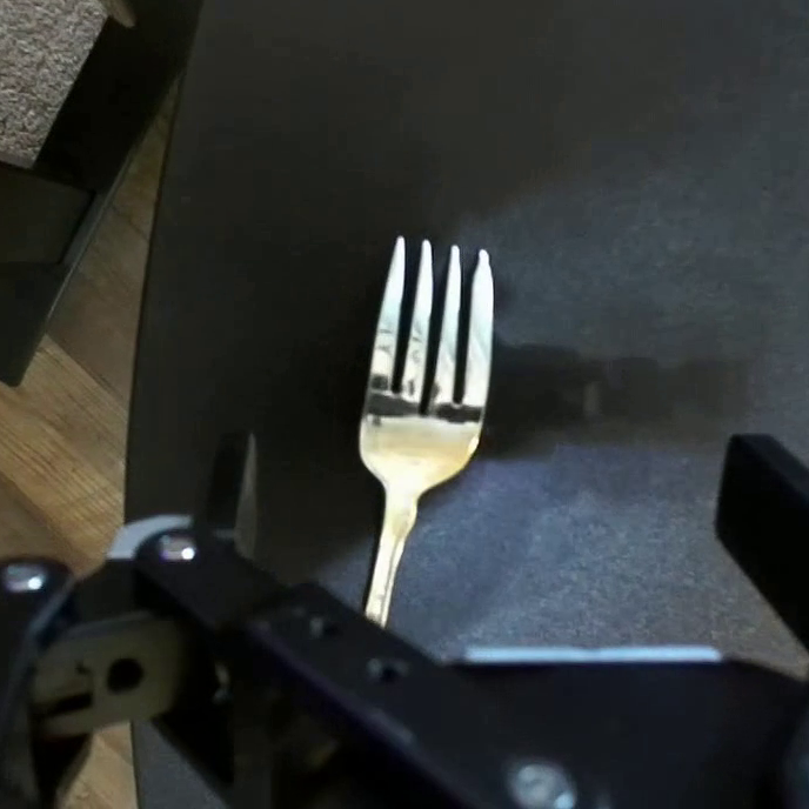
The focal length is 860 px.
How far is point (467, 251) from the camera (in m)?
0.199
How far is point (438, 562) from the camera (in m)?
0.209
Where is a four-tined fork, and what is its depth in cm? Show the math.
Location: (421, 438)
Endpoints: (360, 425), (477, 444)
Span in pixels = √((477 − 360)² + (444 − 425)²) = 119 px
Physical span ≈ 2.6 cm
Distance from the camera = focal length × physical span / span in pixels = 860 × 2.6 / 119 = 18.8 cm
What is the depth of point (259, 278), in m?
0.199
